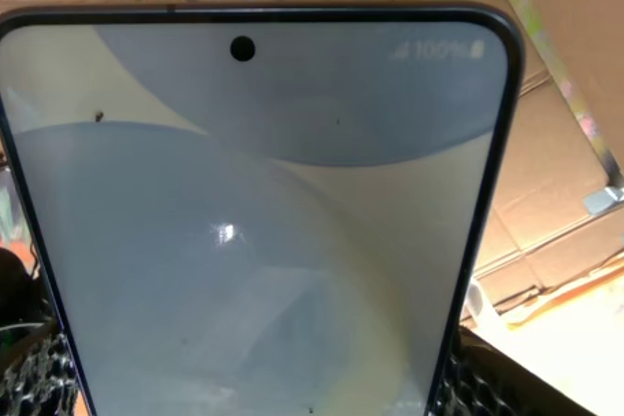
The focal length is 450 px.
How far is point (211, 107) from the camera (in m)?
0.064
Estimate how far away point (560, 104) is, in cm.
84.8
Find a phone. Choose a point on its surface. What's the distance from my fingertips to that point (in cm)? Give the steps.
Where the fingertips would meet: at (260, 341), depth ~ 9.5 cm
Phone: at (253, 143), depth ~ 6.6 cm
Forward = object depth - fingertip depth = 6.6 - 9.5 = -2.9 cm
Right of the fingertips ~ -0.1 cm
Down from the fingertips ~ -4.0 cm
Distance = sqrt(forward**2 + right**2 + down**2) = sqrt((-2.9)**2 + (-0.1)**2 + (-4.0)**2) = 4.9 cm
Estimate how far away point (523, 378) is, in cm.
6.7
